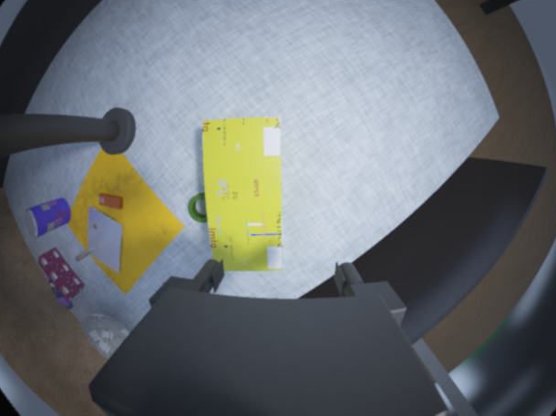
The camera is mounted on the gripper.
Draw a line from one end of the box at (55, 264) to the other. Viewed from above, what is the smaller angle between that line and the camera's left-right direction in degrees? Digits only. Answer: 46
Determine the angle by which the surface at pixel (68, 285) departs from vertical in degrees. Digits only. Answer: 0
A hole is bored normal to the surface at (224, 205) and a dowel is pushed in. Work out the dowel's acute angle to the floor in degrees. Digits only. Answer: 90
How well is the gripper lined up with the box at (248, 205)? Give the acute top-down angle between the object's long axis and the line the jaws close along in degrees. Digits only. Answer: 89
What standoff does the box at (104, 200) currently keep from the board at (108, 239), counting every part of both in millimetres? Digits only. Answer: 16
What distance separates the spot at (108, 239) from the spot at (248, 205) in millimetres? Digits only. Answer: 344
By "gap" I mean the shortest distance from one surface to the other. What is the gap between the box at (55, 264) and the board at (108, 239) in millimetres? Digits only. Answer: 143
